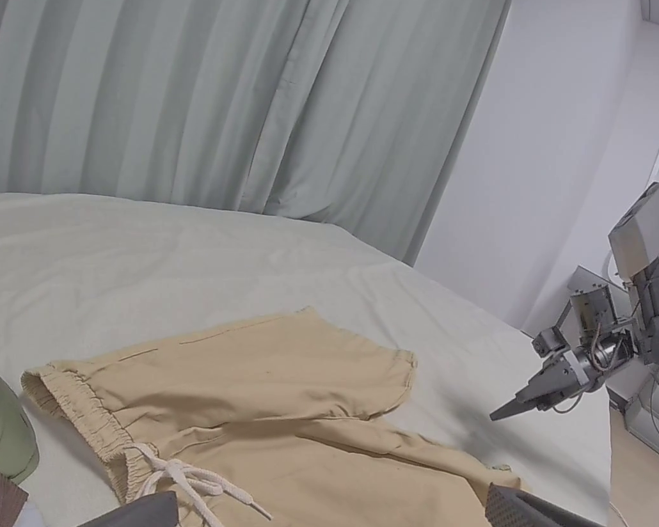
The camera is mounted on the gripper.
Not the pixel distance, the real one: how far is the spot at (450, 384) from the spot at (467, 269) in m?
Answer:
1.84
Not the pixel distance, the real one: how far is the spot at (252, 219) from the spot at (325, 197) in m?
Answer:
0.49
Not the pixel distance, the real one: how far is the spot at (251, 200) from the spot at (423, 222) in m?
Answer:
1.28
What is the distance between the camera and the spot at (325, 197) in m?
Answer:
1.67
